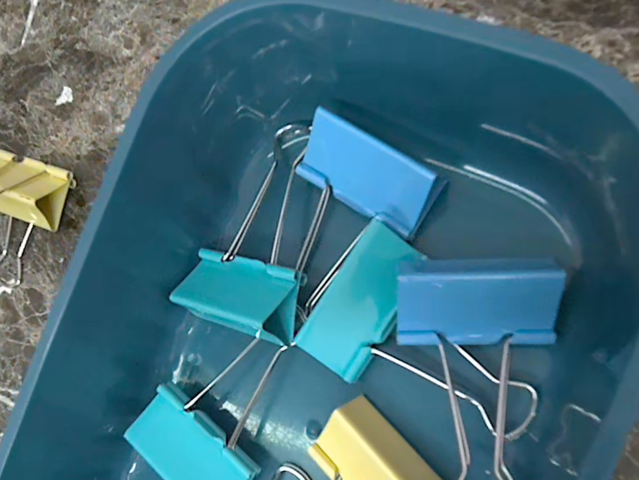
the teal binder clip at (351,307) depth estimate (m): 0.21
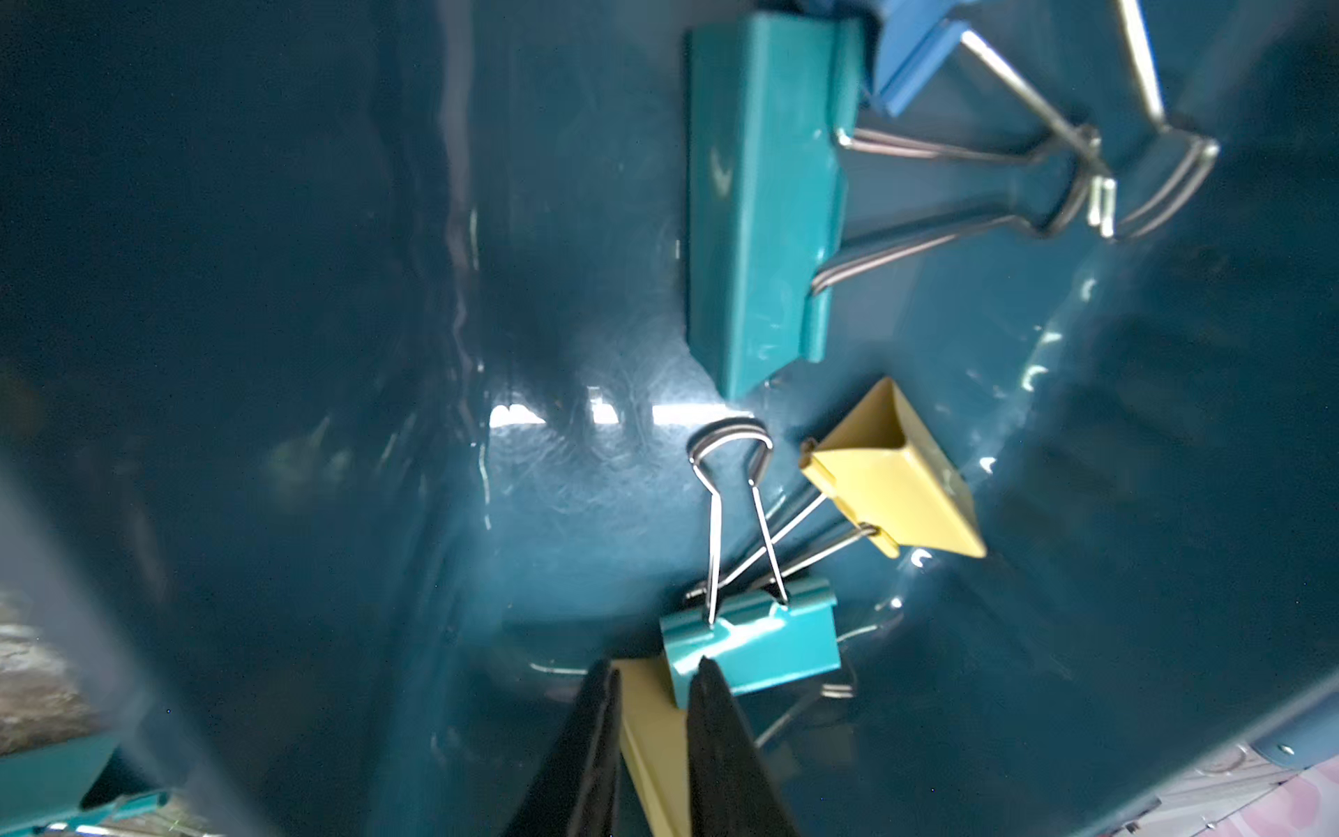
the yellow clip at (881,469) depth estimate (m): 0.11
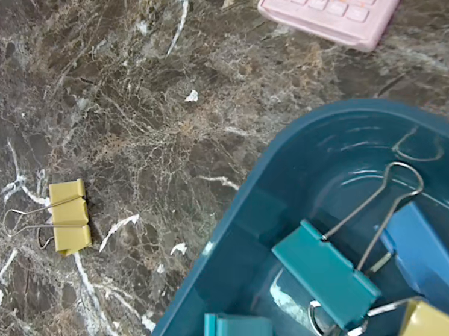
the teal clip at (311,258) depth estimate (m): 0.21
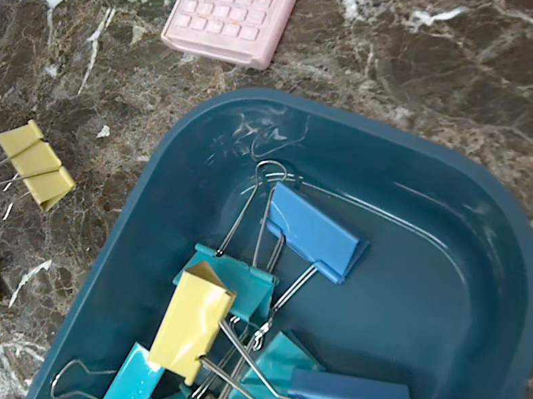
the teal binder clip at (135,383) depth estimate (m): 0.23
